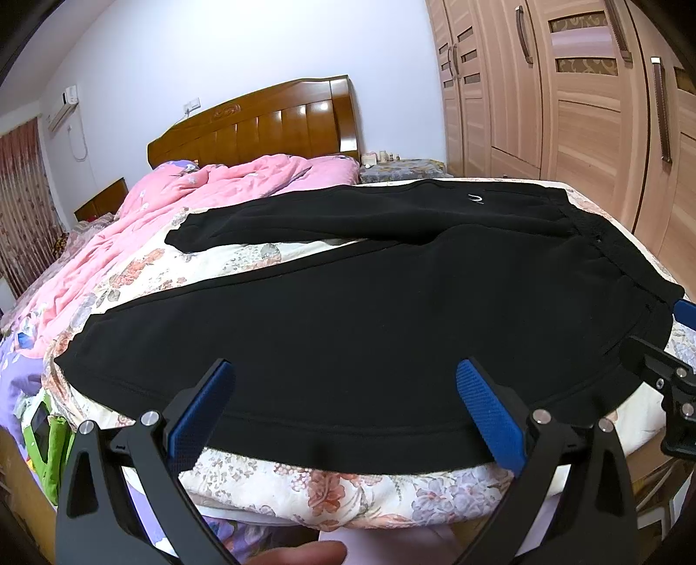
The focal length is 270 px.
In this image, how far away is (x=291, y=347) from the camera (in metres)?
0.23

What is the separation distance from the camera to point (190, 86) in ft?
4.75

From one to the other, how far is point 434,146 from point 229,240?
1.74 m

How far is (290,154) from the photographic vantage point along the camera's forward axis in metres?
1.61

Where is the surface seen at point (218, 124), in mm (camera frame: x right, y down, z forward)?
(-965, -1216, 1576)

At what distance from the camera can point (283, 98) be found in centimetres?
147.0

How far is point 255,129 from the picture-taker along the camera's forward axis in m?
1.57

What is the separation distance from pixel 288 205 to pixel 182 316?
0.29m

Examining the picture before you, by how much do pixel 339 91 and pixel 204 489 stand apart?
1.92m

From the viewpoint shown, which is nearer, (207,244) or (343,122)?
(207,244)

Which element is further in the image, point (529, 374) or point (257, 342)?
point (257, 342)

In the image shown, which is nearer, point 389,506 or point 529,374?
point 389,506

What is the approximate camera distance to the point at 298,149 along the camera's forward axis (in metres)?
1.59

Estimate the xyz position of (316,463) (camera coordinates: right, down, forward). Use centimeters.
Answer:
(-2.1, 12.4, 15.8)

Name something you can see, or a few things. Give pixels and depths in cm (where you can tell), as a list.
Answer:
- pink quilt [182,195]
- floral bedsheet [330,491]: 14.1 cm
- nightstand [400,169]: 152.2 cm
- wooden headboard [261,126]: 155.4 cm

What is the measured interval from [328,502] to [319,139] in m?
1.81

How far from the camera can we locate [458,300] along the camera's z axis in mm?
237

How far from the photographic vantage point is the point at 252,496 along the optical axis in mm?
138
